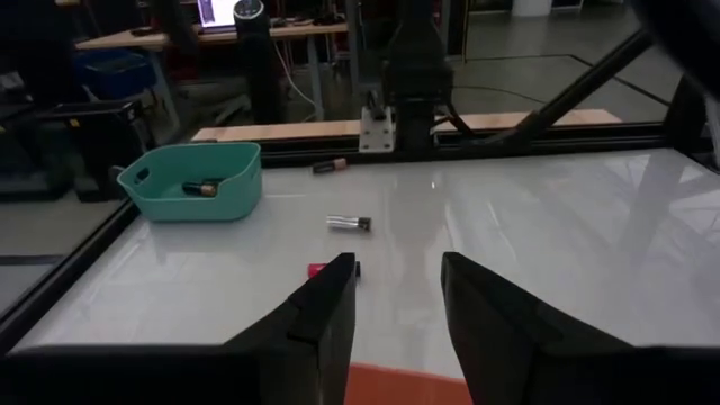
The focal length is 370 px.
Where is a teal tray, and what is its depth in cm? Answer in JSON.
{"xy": [173, 164], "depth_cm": 48.9}
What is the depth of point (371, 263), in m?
0.353
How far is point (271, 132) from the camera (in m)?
0.664
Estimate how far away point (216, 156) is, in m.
0.485
